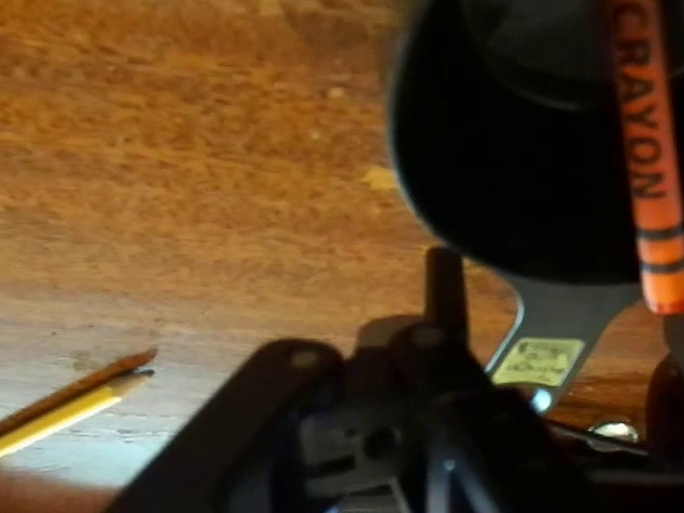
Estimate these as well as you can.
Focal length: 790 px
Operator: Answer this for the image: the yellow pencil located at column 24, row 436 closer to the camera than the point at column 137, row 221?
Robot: nope
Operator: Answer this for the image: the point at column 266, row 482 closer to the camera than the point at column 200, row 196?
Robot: yep
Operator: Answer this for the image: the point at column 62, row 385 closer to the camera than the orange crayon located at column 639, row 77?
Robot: nope
